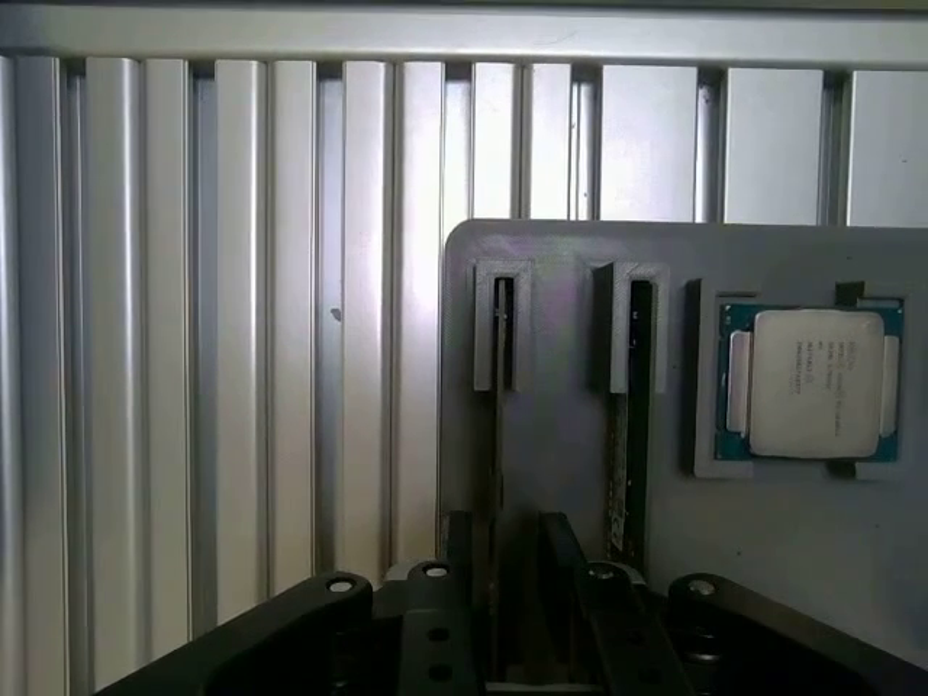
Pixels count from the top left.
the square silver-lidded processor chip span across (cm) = 4
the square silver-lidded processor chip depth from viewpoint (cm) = 16
